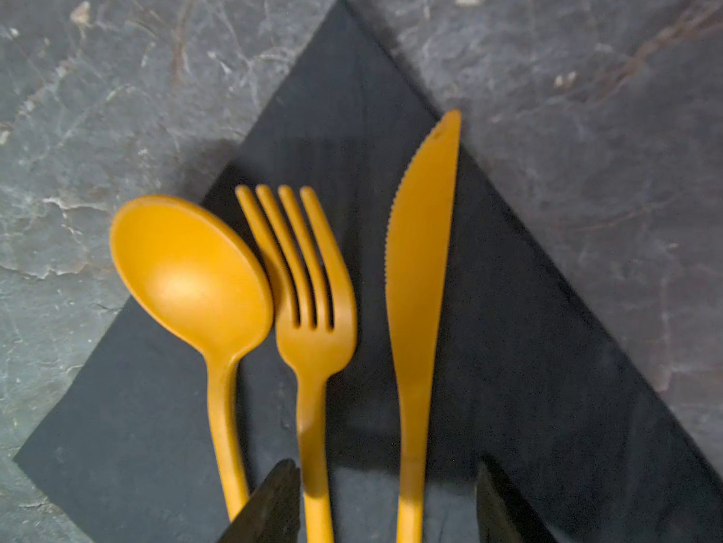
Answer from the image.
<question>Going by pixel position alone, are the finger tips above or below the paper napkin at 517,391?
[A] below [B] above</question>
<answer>A</answer>
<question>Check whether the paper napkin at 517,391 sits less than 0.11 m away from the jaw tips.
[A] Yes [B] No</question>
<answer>A</answer>
